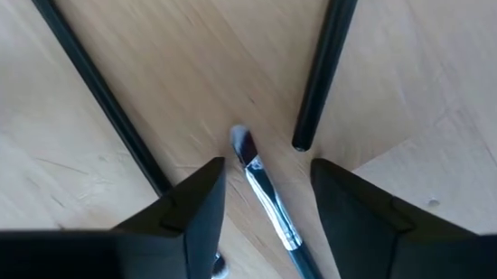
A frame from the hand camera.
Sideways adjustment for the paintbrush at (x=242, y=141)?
left 12 millimetres
